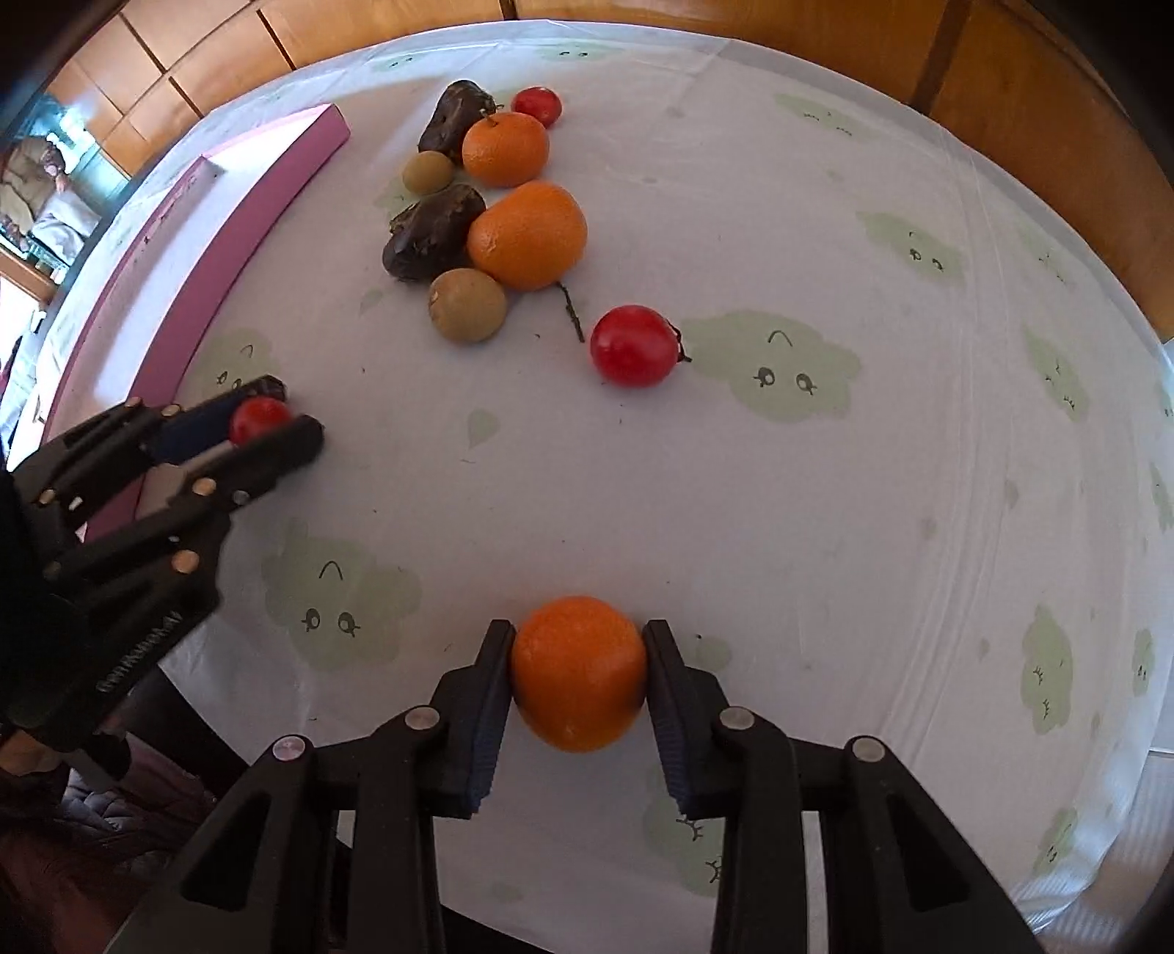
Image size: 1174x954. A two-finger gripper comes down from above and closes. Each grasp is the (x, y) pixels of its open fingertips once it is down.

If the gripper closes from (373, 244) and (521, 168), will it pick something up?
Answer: No

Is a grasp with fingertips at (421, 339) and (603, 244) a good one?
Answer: Yes

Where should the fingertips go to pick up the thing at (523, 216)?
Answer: [[403, 346], [592, 217]]

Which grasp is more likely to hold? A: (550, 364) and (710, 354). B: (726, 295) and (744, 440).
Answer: A

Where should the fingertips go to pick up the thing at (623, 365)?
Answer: [[559, 354], [707, 366]]

